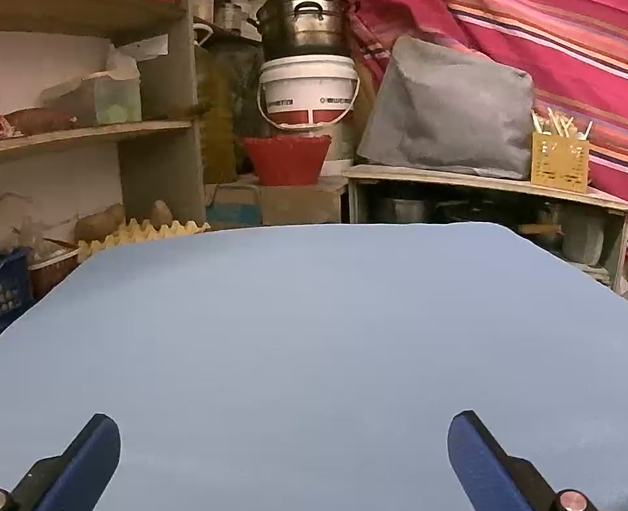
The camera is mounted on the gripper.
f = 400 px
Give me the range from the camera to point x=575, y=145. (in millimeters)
816
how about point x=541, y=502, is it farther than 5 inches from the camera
no
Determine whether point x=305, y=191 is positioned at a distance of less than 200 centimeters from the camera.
yes
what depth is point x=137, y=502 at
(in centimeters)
16.6
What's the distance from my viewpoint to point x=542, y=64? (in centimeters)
103.9
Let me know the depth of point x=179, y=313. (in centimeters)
38.7
